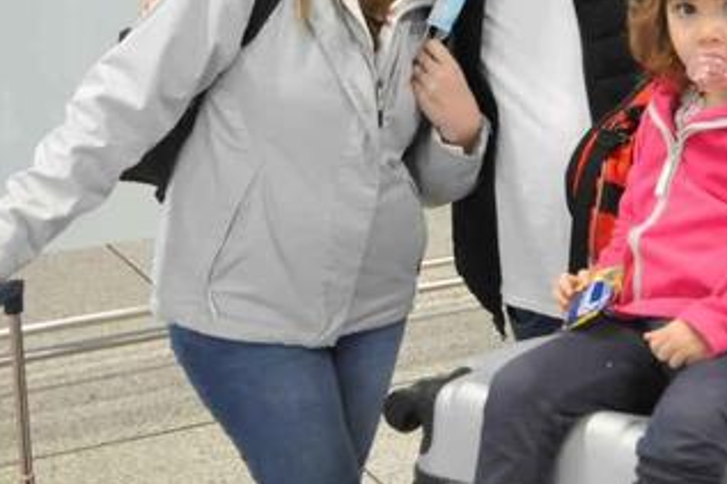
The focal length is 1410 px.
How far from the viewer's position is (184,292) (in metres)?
1.96

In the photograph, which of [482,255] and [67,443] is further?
[67,443]

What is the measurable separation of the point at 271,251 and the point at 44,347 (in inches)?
110

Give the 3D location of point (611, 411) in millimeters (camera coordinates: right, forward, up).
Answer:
(269, 1534, -184)

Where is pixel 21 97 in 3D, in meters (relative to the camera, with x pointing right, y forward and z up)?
(-0.96, 4.04, 0.41)

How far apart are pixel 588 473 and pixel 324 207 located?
0.60 meters

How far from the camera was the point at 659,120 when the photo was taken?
5.45 feet

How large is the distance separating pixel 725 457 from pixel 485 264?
84cm

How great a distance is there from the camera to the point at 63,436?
13.2ft

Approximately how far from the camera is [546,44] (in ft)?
6.58

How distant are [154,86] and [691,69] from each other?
69 centimetres

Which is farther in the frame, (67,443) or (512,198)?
(67,443)

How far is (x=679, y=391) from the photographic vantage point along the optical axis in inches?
55.6

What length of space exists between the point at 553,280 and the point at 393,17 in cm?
44

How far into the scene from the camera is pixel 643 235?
1631 millimetres

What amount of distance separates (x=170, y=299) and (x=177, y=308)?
0.02m

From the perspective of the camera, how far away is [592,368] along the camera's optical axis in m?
1.53

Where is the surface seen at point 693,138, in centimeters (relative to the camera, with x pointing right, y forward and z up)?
(38, 161, 12)

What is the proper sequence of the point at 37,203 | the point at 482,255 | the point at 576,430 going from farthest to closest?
the point at 482,255 → the point at 37,203 → the point at 576,430

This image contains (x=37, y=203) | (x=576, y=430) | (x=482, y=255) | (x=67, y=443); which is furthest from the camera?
(x=67, y=443)

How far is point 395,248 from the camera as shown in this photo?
6.59 feet

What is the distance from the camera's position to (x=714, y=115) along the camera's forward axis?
157cm

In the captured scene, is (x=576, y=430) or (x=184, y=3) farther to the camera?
(x=184, y=3)
